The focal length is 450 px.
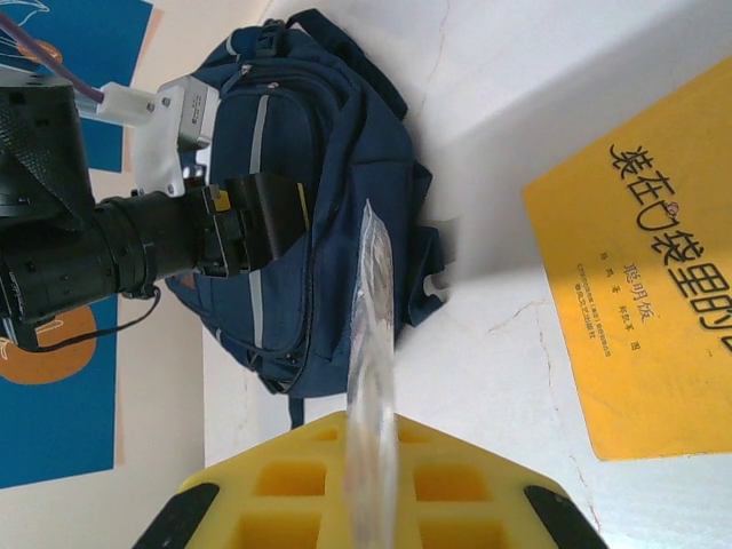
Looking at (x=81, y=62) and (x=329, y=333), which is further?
(x=81, y=62)

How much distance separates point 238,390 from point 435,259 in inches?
16.96

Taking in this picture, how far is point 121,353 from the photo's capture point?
772 mm

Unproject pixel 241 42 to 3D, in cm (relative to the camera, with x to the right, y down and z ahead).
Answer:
(-12.5, -23.8, 45.9)

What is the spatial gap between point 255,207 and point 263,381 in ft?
0.942

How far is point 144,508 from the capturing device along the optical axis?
2.435 feet

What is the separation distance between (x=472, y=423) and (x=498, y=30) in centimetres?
25.2

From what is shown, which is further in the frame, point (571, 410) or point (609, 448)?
point (571, 410)

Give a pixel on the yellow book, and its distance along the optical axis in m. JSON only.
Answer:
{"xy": [652, 297], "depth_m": 0.189}

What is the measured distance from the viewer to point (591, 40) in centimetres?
23.4

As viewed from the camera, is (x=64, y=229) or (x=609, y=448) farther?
(x=64, y=229)

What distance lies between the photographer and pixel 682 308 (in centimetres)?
17.9

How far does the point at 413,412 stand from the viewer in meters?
0.332

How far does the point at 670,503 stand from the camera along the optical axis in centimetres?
19.3

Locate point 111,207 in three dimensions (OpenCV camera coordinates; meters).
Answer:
(-0.149, -0.040, 0.264)

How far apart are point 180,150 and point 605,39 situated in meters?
0.258

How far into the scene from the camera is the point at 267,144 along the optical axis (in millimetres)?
346

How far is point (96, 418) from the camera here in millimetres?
730

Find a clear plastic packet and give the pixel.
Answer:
[373, 297]
